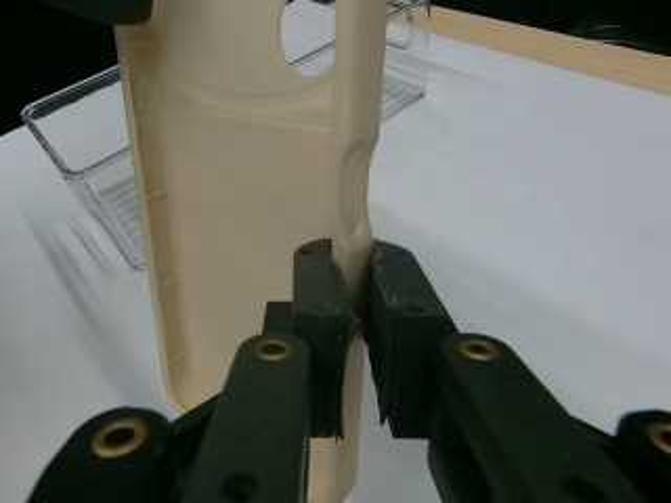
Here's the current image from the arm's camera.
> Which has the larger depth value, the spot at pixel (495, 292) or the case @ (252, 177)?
The spot at pixel (495, 292).
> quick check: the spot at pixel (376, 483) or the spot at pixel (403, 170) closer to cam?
The spot at pixel (376, 483).
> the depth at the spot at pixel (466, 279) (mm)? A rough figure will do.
232 mm.
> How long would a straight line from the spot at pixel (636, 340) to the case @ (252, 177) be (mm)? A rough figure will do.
187 mm.
